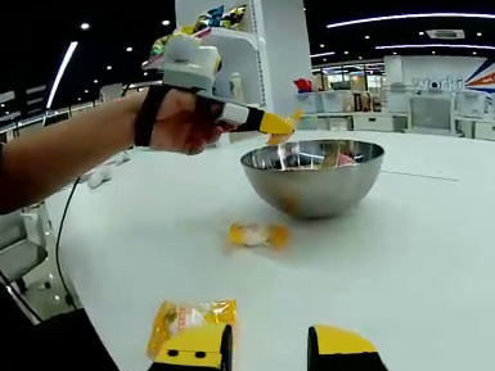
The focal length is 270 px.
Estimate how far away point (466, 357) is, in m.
0.125
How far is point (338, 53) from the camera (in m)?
5.393
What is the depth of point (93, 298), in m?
0.237
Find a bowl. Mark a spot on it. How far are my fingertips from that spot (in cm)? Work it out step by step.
Where the fingertips would meet: pixel (291, 307), depth ≈ 12.8 cm
Bowl: pixel (313, 179), depth ≈ 28.8 cm
Forward = object depth - fingertip depth = 28.8 - 12.8 = 16.0 cm
Right of the fingertips ≈ 3.6 cm
Down from the fingertips ≈ -7.5 cm
Distance = √(forward² + right² + down²) = √(16.0² + 3.6² + (-7.5)²) = 18.0 cm
